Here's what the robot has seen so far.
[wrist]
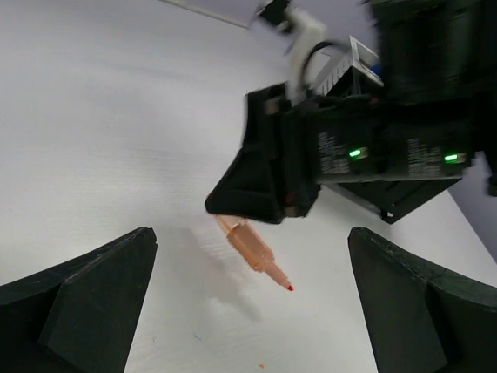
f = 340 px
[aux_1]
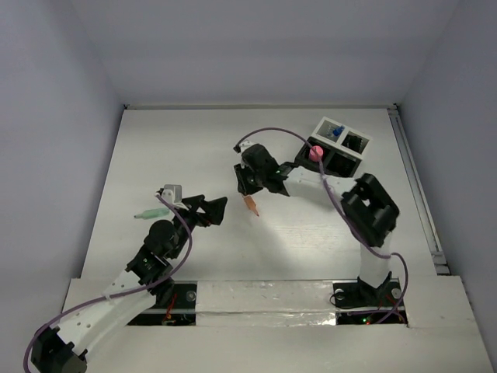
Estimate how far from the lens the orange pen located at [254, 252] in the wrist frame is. 311 mm.
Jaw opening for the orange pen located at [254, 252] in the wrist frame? 24 mm.
